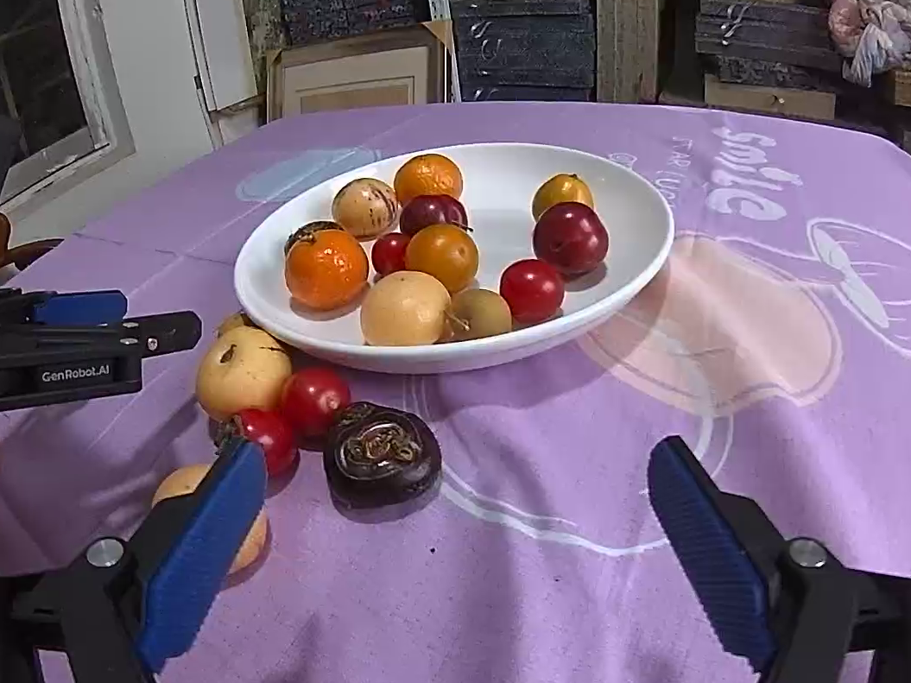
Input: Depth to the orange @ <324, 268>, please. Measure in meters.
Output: 0.270 m
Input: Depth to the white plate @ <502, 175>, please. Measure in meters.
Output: 0.395 m
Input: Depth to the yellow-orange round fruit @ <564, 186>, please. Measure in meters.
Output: 0.308 m
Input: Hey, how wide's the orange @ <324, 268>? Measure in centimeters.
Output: 4.5 cm
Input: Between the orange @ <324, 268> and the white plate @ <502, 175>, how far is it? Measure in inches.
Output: 7.1 in
